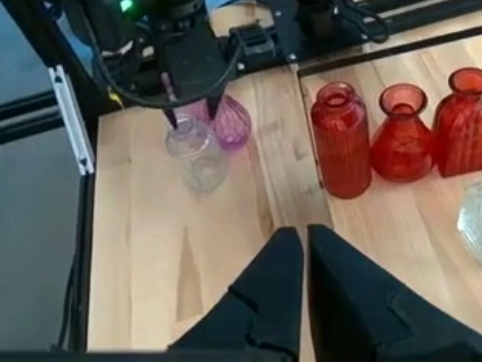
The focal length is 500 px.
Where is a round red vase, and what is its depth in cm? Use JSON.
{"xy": [402, 148], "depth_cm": 48.4}
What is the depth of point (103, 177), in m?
0.69
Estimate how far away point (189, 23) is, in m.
0.45
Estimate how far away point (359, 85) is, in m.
0.69
